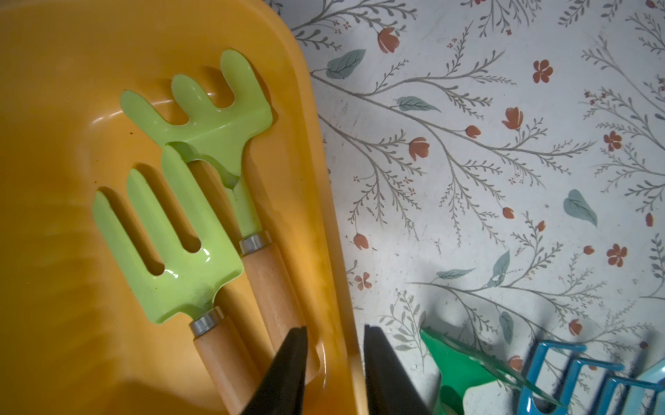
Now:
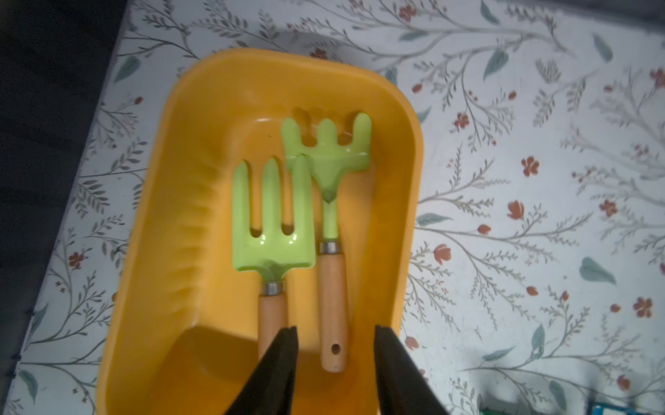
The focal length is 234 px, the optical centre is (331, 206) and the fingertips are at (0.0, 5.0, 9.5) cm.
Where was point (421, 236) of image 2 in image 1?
[399, 121]
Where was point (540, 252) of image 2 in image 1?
[527, 173]
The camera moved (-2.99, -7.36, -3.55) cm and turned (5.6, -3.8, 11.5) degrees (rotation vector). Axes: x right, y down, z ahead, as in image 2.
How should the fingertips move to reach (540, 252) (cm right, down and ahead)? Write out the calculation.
Same point in image 1: (527, 173)
Lens distortion: small
Without the rotation = (527, 173) rotated by (-5.6, 3.8, -11.5) degrees = (542, 153)
Parallax in y = 153 - 252 = -99 px
Pixels from centre = 153 - 206 = -53 px
Depth = (focal length × move down - pixels from centre × move ahead) / parallax = (234 × (-7.36) - (-53) × (-3.55)) / (-99) = (-1722.24 - 188.15) / (-99) = -1910.39 / (-99) = 19.3 cm
Right of the camera ≈ 17.3 cm
Down from the camera ≈ 3.6 cm
Offset = (right, down, depth) - fingertips = (17.3, 3.6, 19.3) - (0.0, 5.0, 9.5) = (17.3, -1.4, 9.8) cm
Between the fingers? no
